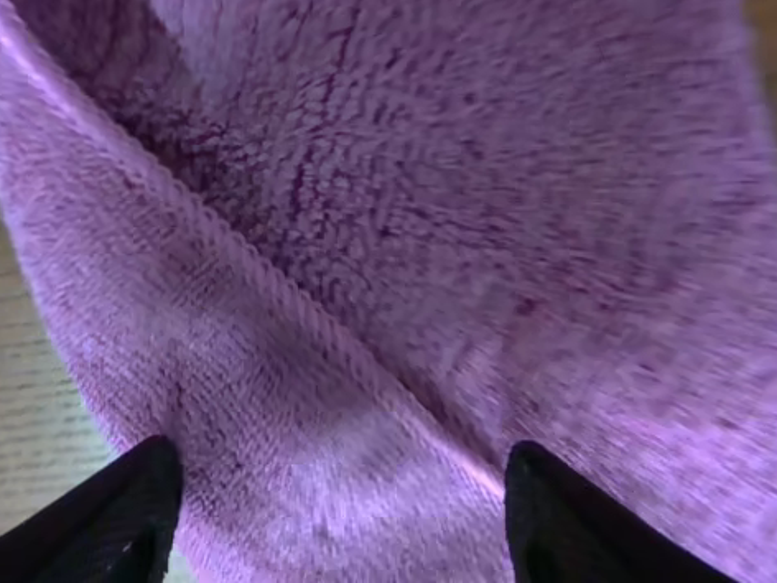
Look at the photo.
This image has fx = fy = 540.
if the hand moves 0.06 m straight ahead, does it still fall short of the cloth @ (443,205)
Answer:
no
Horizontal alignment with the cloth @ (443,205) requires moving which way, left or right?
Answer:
right
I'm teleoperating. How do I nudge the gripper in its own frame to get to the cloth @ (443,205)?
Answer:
right by 0.021 m, then up by 0.040 m, then forward by 0.036 m
